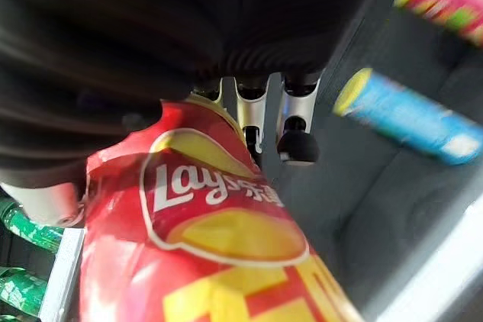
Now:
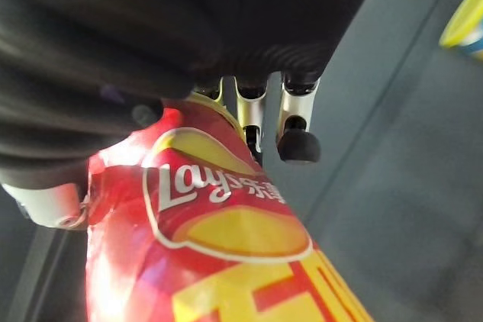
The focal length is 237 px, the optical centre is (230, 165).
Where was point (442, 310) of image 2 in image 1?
[346, 243]
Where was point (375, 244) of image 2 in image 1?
[313, 207]
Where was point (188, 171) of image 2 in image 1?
moved
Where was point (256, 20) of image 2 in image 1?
on the gripper
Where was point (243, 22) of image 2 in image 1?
on the gripper
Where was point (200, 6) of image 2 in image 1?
on the gripper
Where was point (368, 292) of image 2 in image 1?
[310, 235]
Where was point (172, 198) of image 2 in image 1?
moved
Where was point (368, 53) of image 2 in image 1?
hidden
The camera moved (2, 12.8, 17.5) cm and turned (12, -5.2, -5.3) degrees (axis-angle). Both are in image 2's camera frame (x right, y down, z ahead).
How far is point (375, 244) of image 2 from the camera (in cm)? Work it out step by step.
In image 1: (313, 207)
Lens distortion: small
With the camera's turn undone = (313, 207) rotated by (-12, 5.2, 5.3) degrees = (337, 273)
Disparity in x = 337 - 375 = -38 px
Pixels from centre = 337 - 230 = 107 px
Depth = (focal length * move right - pixels from centre * move ahead) / disparity = (237 * 2 - 107 * 17.5) / (-38) = (474 - 1872.5) / (-38) = -1398.5 / (-38) = 36.8 cm
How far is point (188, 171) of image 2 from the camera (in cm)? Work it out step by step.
In image 1: it moved, so can't triangulate
Depth by eye ≈ 8.2 cm
